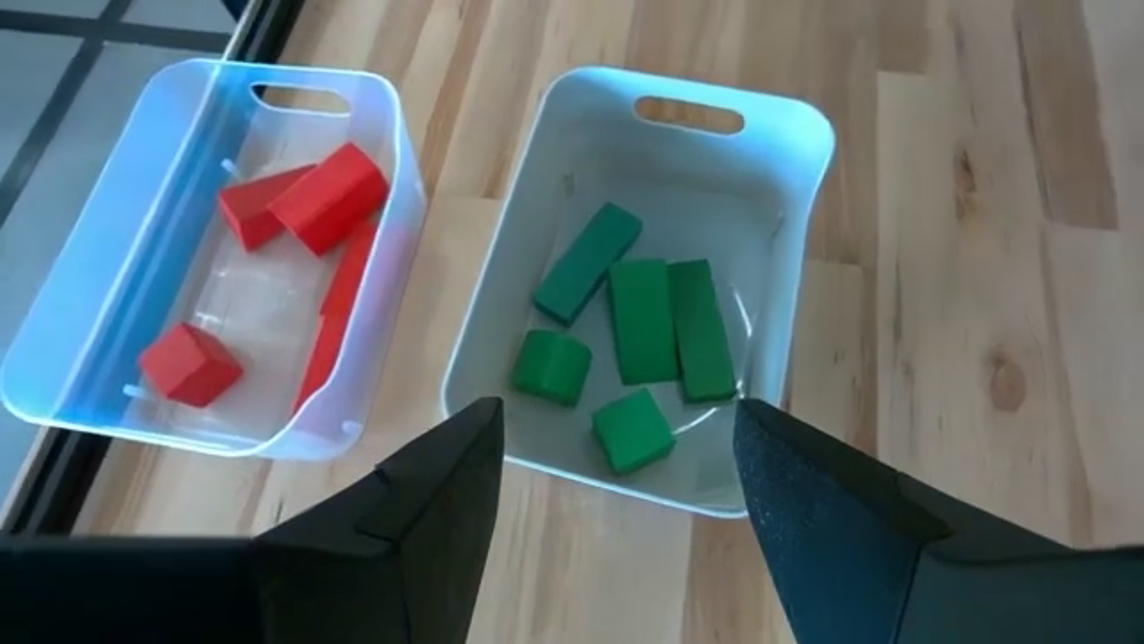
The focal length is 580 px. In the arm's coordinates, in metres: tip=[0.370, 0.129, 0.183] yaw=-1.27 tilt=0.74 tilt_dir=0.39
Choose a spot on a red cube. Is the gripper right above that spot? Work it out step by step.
Red cube: pixel (192, 369)
Going straight down, the gripper lands at: (631, 514)
Gap right in the picture ≈ -0.220 m
Gap up in the picture ≈ 0.069 m
Picture right, in the arm's axes = (cos(yaw), sin(yaw)) = (cos(-1.27), sin(-1.27)) = (0.296, -0.955)
Picture up, in the arm's axes = (-sin(yaw), cos(yaw)) = (0.955, 0.296)
Move = gap right × picture right + gap up × picture up = -0.220 × (0.296, -0.955) + 0.069 × (0.955, 0.296) = (0.001, 0.231) m
Target = tip + move = (0.370, 0.129) + (0.001, 0.231) = (0.371, 0.360) m
Length of the move = √(0.001² + 0.231²) = 0.231 m
Lined up (within 0.02 m)? 0.231 ≥ 0.02, so no
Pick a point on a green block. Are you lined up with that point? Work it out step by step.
Green block: pixel (569, 285)
Going straight down, the gripper lands at: (631, 514)
Gap right in the picture ≈ -0.029 m
Gap up in the picture ≈ 0.118 m
Picture right, in the arm's axes = (cos(yaw), sin(yaw)) = (cos(-1.27), sin(-1.27)) = (0.296, -0.955)
Picture up, in the arm's axes = (-sin(yaw), cos(yaw)) = (0.955, 0.296)
Move = gap right × picture right + gap up × picture up = -0.029 × (0.296, -0.955) + 0.118 × (0.955, 0.296) = (0.104, 0.063) m
Target = tip + move = (0.370, 0.129) + (0.104, 0.063) = (0.474, 0.192) m
Length of the move = √(0.104² + 0.063²) = 0.122 m
Lined up (within 0.02 m)? 0.122 ≥ 0.02, so no
